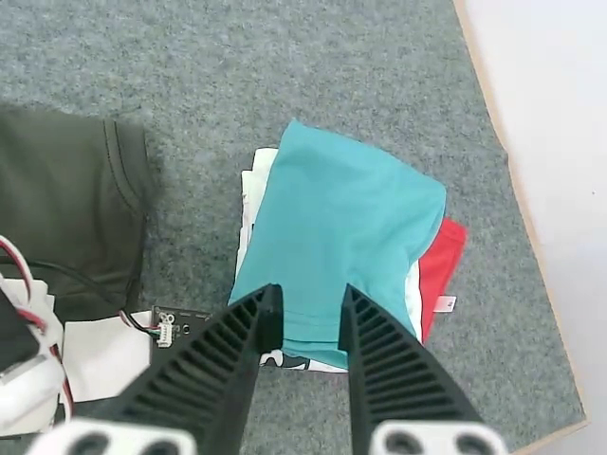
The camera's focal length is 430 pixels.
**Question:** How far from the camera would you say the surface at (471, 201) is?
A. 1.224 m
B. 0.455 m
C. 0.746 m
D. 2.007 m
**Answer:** B

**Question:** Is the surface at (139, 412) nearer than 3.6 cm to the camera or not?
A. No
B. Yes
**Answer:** A

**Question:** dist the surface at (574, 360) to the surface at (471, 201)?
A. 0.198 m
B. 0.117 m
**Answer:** A

